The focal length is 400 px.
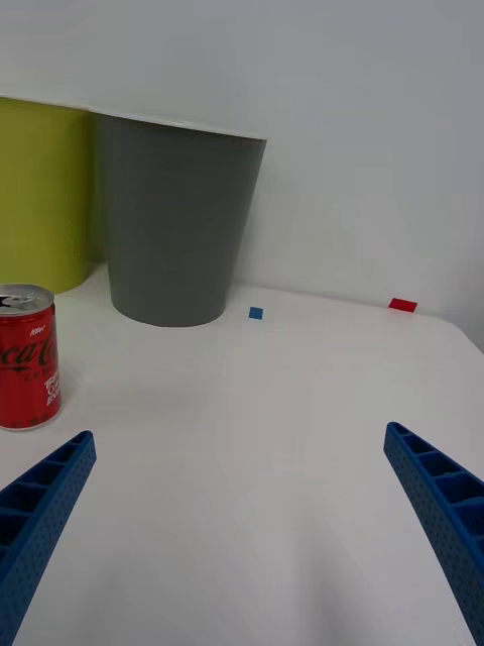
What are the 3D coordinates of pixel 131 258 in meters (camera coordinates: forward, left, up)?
(0.457, 0.122, 0.077)

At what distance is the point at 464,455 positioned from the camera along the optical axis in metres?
0.359

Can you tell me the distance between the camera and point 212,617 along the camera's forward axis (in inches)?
8.28

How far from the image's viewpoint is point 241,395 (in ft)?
1.287

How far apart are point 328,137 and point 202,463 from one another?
1.549ft

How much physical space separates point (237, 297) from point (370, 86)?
339 mm

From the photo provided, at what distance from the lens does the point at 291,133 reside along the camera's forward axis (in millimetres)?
554

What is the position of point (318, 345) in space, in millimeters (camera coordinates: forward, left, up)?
(512, -103, -25)

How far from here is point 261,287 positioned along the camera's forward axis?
667 mm

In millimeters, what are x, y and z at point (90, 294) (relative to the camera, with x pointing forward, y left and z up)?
(546, 204, 44)

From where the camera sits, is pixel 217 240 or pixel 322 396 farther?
pixel 217 240

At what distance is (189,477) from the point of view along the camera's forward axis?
0.956ft

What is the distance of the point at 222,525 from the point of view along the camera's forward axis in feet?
0.854

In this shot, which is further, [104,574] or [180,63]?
[180,63]

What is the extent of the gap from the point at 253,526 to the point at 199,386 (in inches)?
6.27

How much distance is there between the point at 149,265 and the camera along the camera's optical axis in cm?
45.3

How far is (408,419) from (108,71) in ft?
1.894

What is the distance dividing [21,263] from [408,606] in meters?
0.505

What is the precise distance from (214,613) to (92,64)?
2.061ft

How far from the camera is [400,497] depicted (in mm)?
304

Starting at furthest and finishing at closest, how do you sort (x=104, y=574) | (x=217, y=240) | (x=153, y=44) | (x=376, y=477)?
(x=153, y=44) → (x=217, y=240) → (x=376, y=477) → (x=104, y=574)

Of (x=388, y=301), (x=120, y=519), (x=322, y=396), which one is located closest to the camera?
(x=120, y=519)

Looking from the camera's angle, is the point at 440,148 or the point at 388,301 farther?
the point at 388,301
